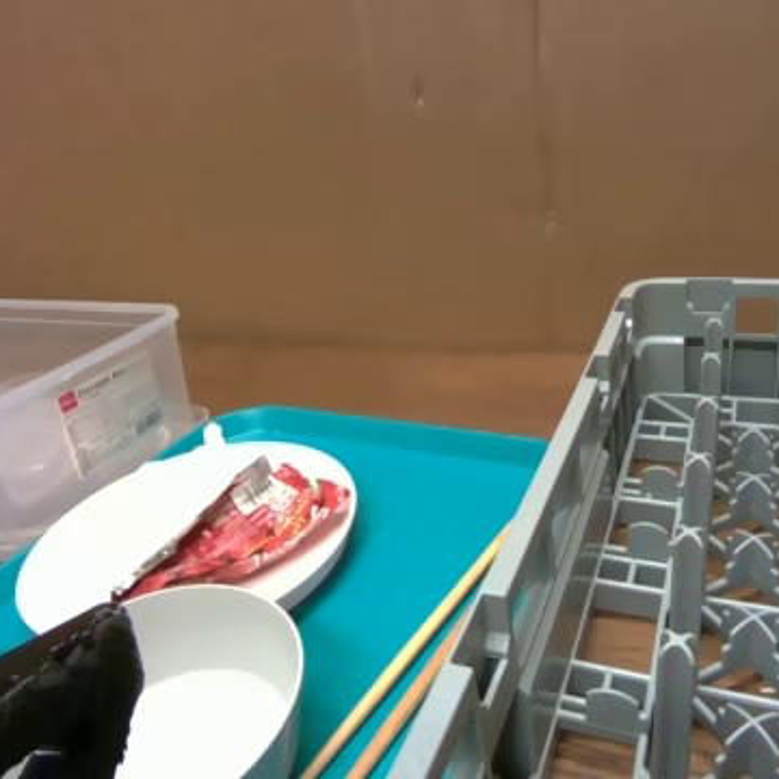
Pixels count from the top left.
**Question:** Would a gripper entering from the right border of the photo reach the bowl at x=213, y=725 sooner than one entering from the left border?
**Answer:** no

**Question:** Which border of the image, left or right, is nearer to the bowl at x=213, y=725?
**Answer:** left

